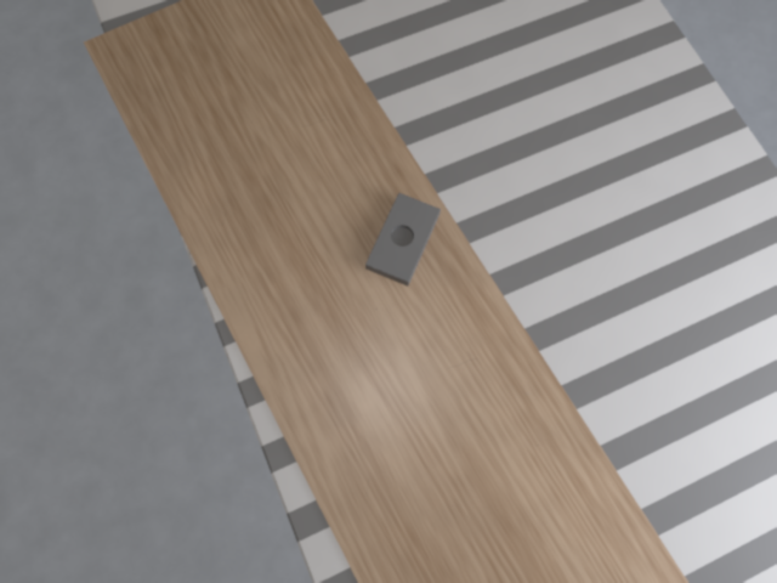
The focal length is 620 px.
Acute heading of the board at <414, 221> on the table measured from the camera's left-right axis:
67 degrees
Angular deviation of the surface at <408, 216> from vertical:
90 degrees
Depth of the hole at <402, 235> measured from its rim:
6 millimeters
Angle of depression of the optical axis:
73 degrees
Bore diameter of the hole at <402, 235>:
19 millimeters
